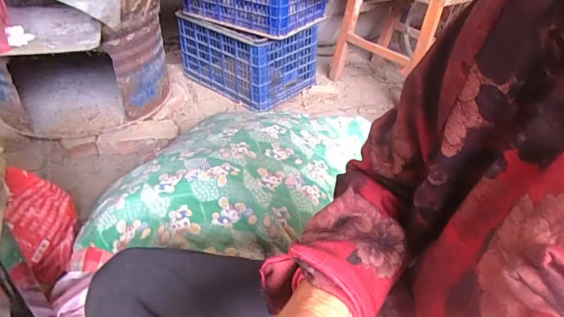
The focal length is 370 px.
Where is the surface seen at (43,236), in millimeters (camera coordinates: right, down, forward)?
(-447, 146, 684)

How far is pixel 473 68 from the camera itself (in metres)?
0.183

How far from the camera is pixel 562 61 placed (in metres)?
0.171

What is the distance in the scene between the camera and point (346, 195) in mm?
284

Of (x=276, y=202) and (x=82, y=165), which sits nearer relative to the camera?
(x=276, y=202)

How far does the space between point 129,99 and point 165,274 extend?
93.8 centimetres

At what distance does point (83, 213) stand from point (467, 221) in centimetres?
99.7

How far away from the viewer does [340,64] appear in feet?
5.047

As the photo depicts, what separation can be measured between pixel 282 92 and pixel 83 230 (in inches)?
36.25

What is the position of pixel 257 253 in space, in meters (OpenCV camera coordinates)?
(-0.040, 0.157, 0.605)

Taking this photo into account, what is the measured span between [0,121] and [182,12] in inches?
27.96

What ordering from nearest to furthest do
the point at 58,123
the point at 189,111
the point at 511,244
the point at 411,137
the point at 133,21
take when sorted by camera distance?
the point at 511,244 → the point at 411,137 → the point at 133,21 → the point at 58,123 → the point at 189,111

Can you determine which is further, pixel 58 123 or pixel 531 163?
pixel 58 123

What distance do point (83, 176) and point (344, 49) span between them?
106.8 centimetres

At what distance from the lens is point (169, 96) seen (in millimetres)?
1344

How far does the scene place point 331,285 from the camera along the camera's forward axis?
22.2 cm

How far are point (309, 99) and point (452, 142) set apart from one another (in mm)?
1264

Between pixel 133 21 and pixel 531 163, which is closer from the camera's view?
pixel 531 163

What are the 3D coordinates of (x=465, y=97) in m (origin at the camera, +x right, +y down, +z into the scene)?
(0.096, -0.032, 0.190)

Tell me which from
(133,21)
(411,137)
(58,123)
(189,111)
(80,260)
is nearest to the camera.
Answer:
(411,137)

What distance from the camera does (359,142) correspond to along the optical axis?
3.068ft

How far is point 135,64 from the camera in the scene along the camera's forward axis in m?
1.118

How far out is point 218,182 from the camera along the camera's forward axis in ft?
2.115
